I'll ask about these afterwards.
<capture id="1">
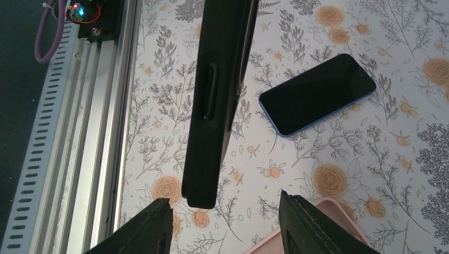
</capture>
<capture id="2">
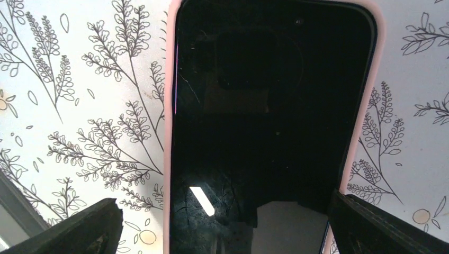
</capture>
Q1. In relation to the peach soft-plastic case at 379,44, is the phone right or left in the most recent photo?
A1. left

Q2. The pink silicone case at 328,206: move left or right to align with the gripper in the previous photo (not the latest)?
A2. left

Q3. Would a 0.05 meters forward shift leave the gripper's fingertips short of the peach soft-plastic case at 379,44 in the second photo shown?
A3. No

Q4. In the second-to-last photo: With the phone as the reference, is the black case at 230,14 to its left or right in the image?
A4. left

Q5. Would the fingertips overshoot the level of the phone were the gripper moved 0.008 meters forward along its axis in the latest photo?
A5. No

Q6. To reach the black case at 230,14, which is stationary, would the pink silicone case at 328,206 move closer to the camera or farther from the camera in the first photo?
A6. closer

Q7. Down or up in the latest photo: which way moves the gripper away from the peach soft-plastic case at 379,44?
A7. down

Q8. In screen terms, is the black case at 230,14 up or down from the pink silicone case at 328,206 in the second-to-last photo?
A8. up

